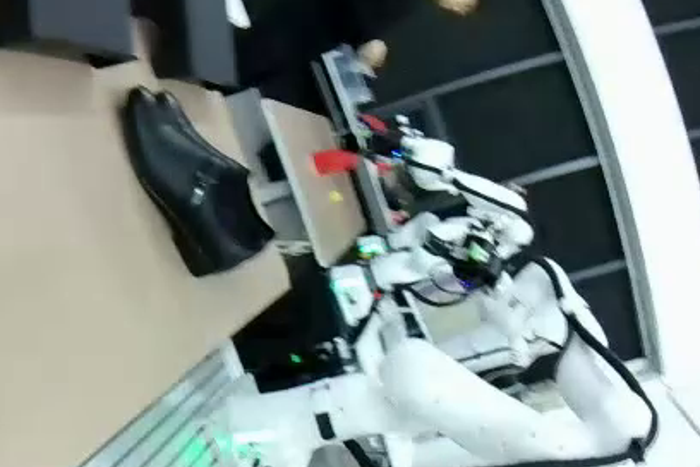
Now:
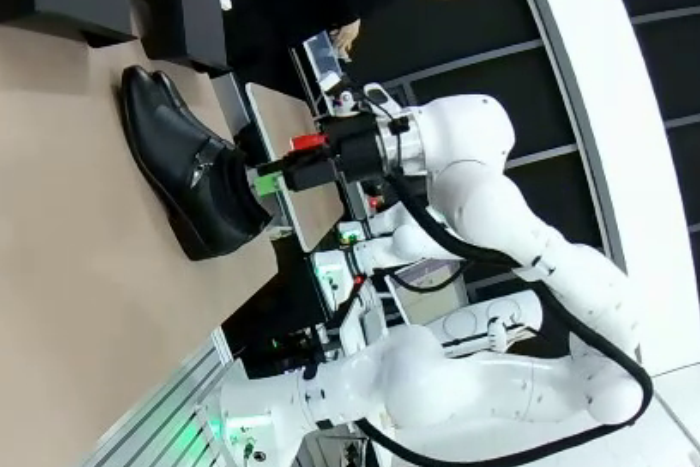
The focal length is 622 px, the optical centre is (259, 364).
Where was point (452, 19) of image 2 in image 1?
[472, 32]
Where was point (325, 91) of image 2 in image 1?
[347, 107]
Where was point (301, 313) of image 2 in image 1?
[318, 328]
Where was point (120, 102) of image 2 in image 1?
[125, 121]
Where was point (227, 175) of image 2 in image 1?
[231, 193]
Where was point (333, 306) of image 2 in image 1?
[351, 321]
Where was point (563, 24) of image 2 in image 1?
[583, 37]
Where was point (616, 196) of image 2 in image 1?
[637, 210]
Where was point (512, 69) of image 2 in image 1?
[533, 83]
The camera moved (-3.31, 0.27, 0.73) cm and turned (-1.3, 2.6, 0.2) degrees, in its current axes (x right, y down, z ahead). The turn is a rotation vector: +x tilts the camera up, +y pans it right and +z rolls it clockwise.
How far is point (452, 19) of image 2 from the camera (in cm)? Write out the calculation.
Match in image 1: (472, 32)
Lens distortion: too large to triangulate
Depth by eye ~ 374.5 cm
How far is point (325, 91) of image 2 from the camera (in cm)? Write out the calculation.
Match in image 1: (347, 107)
Lens distortion: too large to triangulate
Depth by eye ~ 402.0 cm
